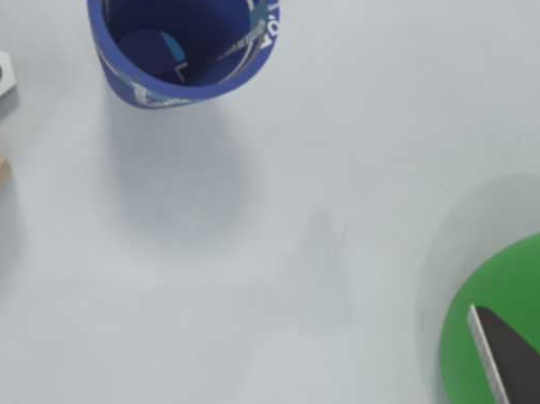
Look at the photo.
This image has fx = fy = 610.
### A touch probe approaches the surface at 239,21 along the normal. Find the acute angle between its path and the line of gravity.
82 deg

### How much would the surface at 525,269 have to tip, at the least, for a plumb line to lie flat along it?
5 deg

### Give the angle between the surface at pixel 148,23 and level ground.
79 deg

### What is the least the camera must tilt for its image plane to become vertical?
70 deg

